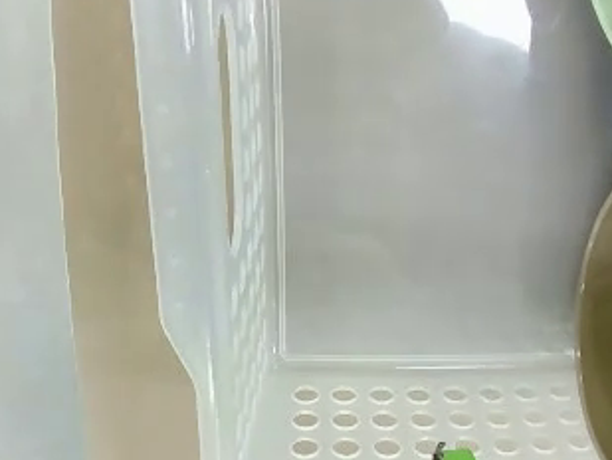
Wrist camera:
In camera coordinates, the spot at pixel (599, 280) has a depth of 21.0 cm.
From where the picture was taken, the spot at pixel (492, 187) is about 21.0 cm away.
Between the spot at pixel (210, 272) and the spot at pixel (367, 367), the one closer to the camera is the spot at pixel (210, 272).
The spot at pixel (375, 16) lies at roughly 19.1 cm from the camera.
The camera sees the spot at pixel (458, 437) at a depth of 20.8 cm.
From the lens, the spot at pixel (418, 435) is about 20.7 cm away.
